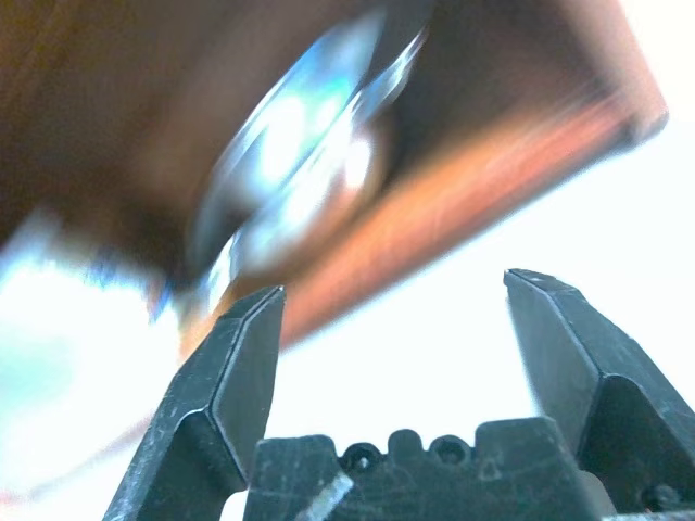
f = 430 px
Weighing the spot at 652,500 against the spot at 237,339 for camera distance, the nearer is the spot at 652,500.
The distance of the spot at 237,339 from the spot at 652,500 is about 7.1 centimeters.
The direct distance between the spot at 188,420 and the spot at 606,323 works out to 7.4 centimeters.
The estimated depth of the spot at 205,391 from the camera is 6.9 centimeters.
